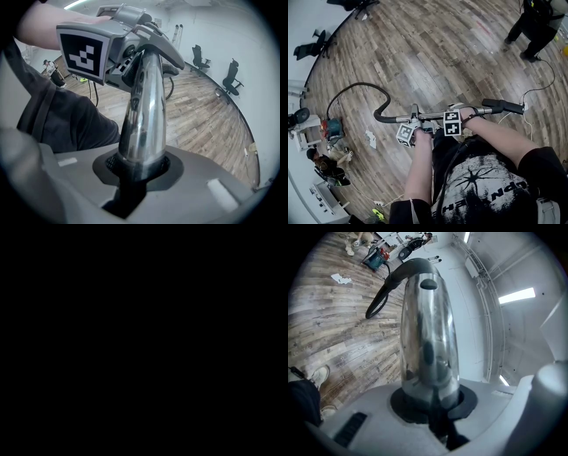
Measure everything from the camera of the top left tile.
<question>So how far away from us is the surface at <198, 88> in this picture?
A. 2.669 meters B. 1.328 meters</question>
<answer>B</answer>
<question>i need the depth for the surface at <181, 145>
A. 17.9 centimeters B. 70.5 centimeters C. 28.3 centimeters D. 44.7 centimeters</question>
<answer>B</answer>
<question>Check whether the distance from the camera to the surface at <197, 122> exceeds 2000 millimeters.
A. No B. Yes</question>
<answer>A</answer>
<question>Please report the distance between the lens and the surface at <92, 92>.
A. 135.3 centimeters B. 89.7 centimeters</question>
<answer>A</answer>
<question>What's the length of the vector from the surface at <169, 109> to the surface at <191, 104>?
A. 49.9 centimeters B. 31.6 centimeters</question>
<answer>A</answer>
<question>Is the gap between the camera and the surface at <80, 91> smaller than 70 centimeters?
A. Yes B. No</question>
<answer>B</answer>
